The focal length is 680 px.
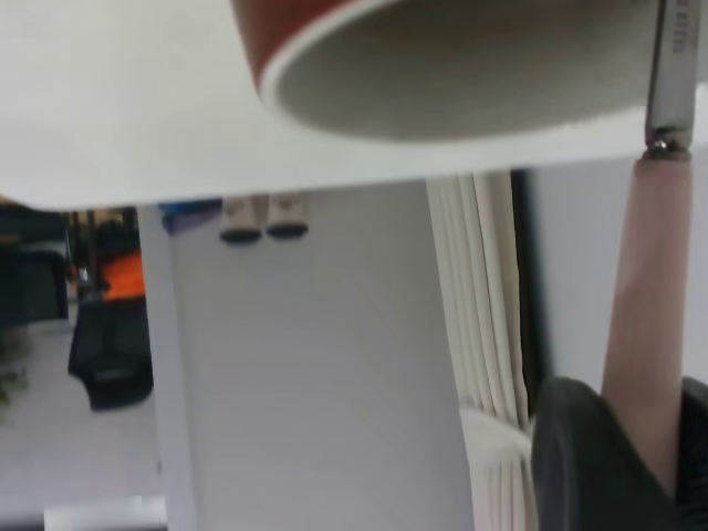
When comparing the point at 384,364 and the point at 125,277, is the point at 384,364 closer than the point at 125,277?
Yes

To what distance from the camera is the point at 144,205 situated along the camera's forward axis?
1.506 metres

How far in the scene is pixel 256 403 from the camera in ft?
4.918

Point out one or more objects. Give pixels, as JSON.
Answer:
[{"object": "spoon", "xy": [652, 309]}]

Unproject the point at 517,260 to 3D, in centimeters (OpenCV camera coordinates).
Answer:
(28.7, -2.4, 125.1)

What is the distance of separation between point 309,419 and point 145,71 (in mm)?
1249

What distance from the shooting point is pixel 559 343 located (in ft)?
3.909

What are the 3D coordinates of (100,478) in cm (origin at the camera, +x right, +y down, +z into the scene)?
(-173.2, 136.3, 454.0)

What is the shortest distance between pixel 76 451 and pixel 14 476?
0.437 m

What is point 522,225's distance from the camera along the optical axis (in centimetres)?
124.4

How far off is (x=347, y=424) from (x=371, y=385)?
99 millimetres

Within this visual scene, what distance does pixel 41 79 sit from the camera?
12.75 inches

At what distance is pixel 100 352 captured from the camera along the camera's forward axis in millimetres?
3173

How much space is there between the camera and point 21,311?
2744mm

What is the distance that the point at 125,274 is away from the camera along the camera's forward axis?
3.069 meters

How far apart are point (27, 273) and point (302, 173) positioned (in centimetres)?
254.7

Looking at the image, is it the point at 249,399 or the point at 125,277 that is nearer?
the point at 249,399

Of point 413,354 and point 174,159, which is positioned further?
point 413,354
